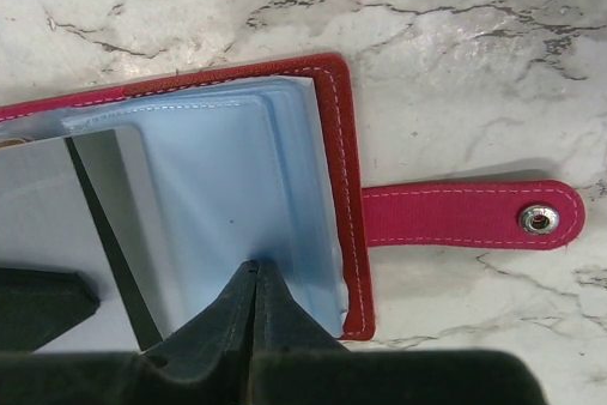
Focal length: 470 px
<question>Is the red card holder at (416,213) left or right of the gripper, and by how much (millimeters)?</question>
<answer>Something like 46mm right.</answer>
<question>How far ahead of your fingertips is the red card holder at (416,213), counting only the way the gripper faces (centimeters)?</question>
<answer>Approx. 0.6cm.</answer>
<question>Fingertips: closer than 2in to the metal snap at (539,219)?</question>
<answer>no</answer>
